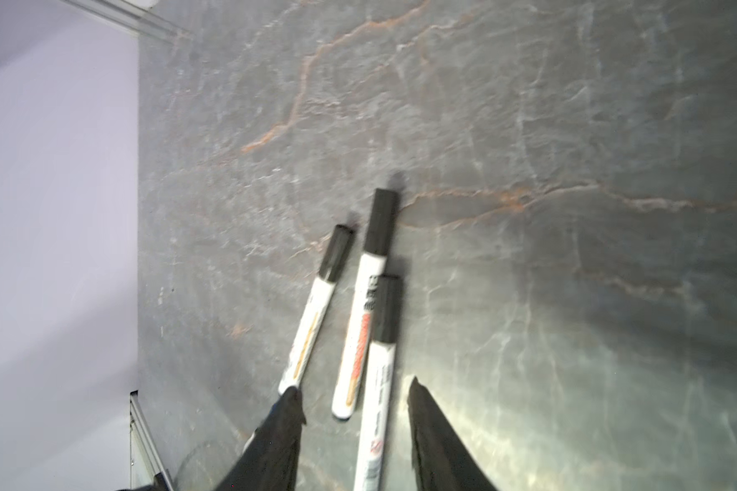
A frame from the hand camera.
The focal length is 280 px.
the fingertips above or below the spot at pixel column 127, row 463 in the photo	above
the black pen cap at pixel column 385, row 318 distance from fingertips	6.0 centimetres
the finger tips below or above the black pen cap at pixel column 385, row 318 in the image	below
